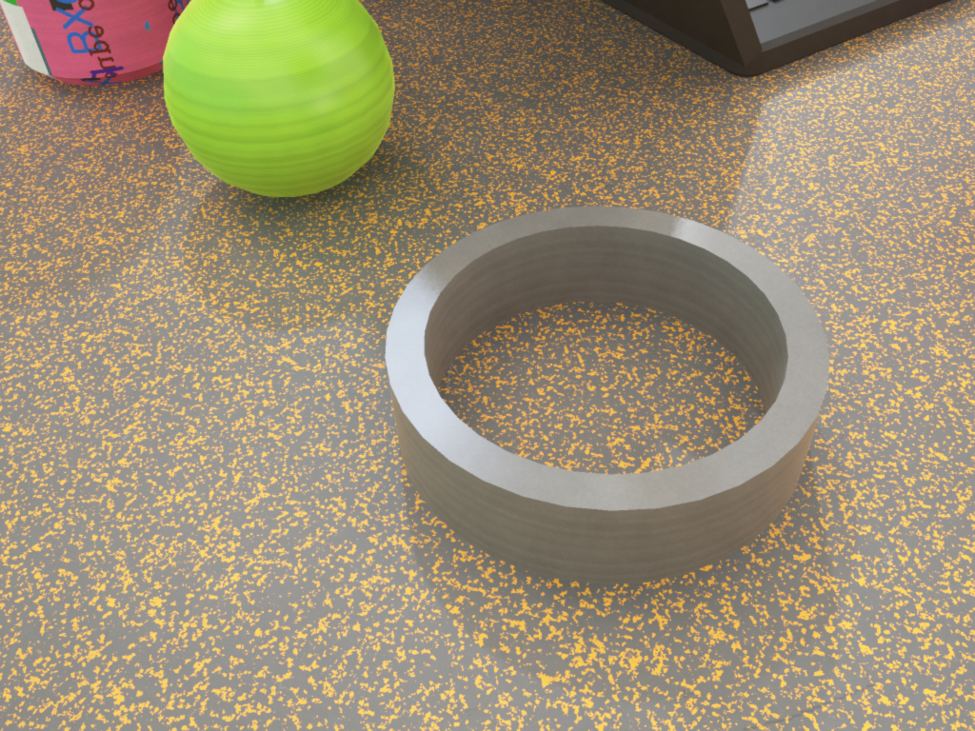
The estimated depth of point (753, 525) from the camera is seven inches.
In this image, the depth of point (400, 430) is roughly eight inches.
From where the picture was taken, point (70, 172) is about twelve inches away.
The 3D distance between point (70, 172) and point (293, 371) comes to five inches.
